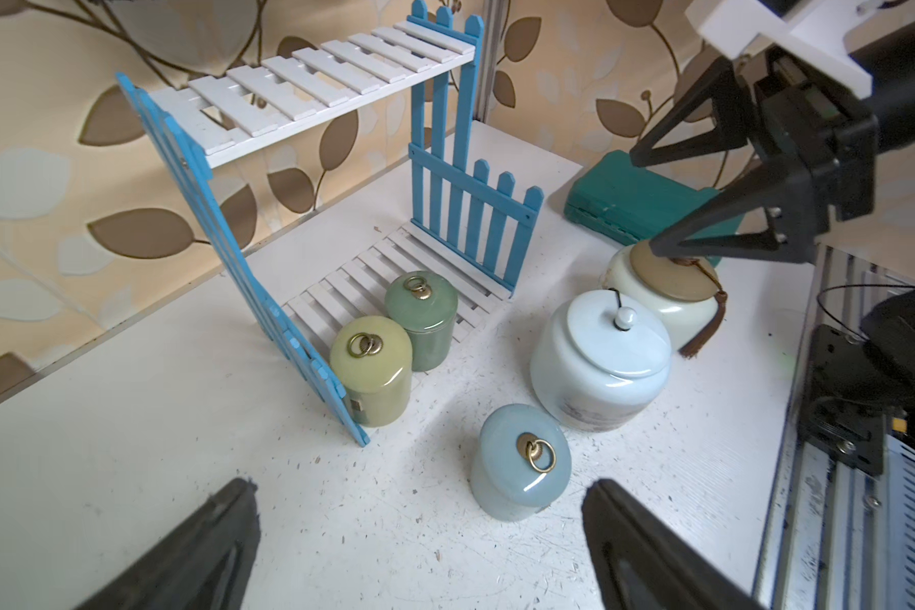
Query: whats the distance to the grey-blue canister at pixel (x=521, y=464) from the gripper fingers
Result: around 216 mm
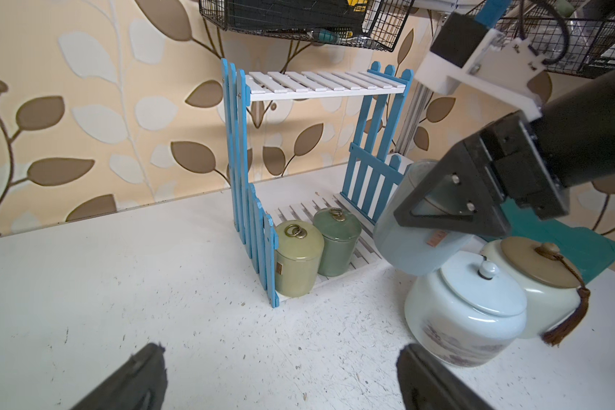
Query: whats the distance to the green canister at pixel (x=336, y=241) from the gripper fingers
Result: around 291 mm
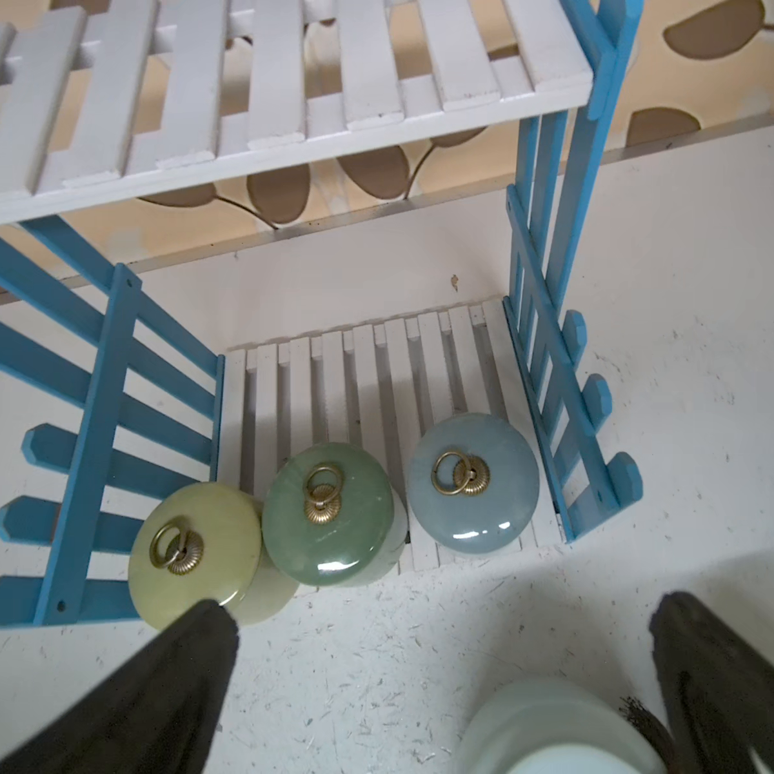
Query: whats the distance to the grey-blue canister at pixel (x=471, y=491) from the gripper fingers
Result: around 161 mm
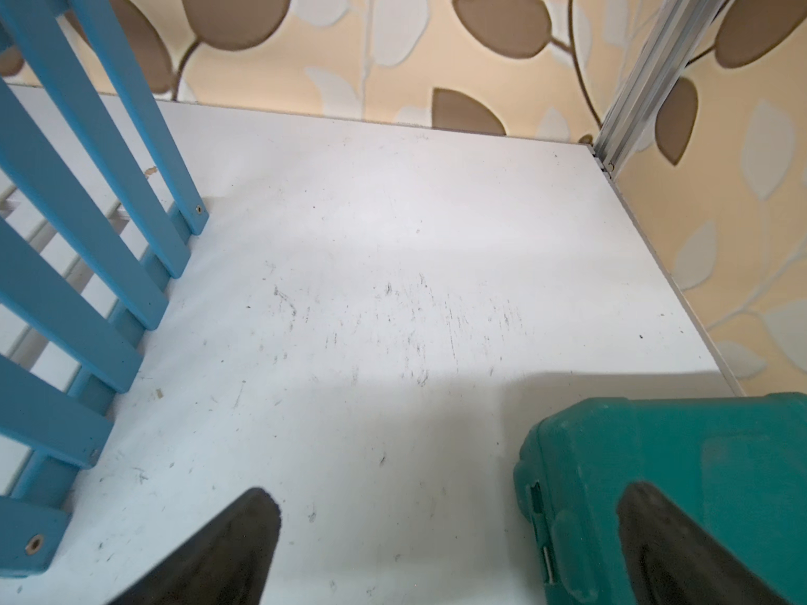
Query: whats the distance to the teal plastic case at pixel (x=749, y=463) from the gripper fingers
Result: around 167 mm
